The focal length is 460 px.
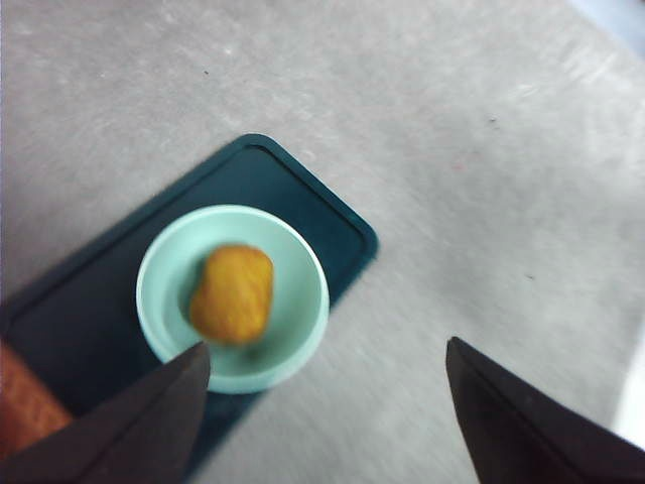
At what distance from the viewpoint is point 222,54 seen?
0.459 meters

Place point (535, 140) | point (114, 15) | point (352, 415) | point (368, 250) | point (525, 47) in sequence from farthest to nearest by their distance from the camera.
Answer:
point (525, 47) > point (535, 140) > point (114, 15) > point (368, 250) > point (352, 415)

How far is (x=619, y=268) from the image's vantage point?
501mm

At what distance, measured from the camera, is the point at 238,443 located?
1.021 feet

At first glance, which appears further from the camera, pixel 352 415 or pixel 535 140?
pixel 535 140

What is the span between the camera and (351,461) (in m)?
0.328

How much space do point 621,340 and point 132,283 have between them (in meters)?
0.455

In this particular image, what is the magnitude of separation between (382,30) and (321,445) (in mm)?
465

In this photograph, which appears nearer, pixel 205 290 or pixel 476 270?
pixel 205 290

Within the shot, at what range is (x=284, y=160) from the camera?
1.382 ft

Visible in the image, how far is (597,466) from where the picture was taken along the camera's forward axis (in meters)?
0.068

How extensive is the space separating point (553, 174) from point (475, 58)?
0.592 feet

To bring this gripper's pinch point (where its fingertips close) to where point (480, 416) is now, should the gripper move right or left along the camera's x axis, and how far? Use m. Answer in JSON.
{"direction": "right", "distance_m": 0.032}

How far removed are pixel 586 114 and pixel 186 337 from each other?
1.890 ft

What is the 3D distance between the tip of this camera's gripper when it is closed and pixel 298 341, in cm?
18.8

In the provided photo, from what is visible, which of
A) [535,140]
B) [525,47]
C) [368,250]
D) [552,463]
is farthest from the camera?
[525,47]

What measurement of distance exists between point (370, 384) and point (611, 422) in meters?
0.232

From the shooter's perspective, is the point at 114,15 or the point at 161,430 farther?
the point at 114,15

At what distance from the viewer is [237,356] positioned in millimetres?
329

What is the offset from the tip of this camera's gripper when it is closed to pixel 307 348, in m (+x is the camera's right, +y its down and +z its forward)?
(-0.016, 0.040, 0.176)

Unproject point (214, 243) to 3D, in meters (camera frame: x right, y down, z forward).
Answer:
(-0.084, 0.001, 0.333)

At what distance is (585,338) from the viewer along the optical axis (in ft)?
1.454

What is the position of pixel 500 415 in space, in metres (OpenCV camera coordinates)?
(0.033, 0.034, 0.090)

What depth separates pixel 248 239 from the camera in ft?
1.118

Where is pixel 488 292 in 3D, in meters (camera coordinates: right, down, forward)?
(0.149, 0.047, 0.432)

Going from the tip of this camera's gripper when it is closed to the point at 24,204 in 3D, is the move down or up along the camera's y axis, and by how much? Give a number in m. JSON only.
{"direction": "up", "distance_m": 0.058}

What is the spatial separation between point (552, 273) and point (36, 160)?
0.475 metres
